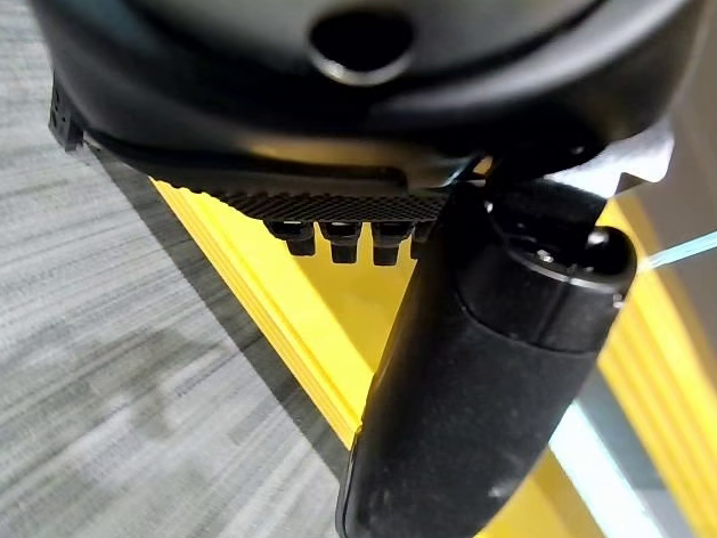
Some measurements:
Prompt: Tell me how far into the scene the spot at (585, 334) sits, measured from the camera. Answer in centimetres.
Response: 6.0 cm.

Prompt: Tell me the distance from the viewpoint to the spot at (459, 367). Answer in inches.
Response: 2.6 in.

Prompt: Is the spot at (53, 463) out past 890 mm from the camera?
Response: Nope.

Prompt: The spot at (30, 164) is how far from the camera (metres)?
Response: 0.543 m.

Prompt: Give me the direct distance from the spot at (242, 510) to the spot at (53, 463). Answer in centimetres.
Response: 26.5 cm.

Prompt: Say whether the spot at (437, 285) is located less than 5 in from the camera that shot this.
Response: Yep.

